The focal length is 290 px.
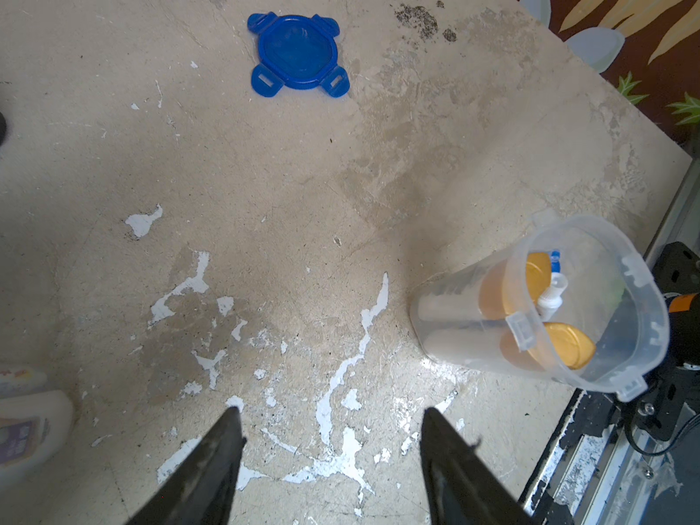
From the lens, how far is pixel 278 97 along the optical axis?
300mm

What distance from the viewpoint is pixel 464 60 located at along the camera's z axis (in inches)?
14.62

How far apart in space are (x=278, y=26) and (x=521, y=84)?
0.301m

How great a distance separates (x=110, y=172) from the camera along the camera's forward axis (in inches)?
9.61

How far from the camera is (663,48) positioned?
415 millimetres

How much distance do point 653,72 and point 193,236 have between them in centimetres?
63.1

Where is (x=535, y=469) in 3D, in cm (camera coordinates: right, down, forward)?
(15.9, 16.7, 26.7)

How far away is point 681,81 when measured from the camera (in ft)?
1.394

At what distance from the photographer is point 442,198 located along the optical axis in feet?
1.026

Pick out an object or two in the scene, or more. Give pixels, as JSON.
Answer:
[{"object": "open clear tumbler", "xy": [551, 309]}]

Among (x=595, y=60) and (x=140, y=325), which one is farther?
(x=595, y=60)

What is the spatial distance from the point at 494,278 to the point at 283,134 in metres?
0.230

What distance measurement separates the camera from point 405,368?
26.1 centimetres

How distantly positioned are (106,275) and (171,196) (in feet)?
0.261

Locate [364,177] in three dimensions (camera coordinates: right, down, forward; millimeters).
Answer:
(14, -81, 299)

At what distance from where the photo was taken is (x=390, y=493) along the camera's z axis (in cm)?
23.4

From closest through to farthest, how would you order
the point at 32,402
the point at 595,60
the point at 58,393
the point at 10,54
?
the point at 32,402, the point at 58,393, the point at 10,54, the point at 595,60

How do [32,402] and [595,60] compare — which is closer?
[32,402]
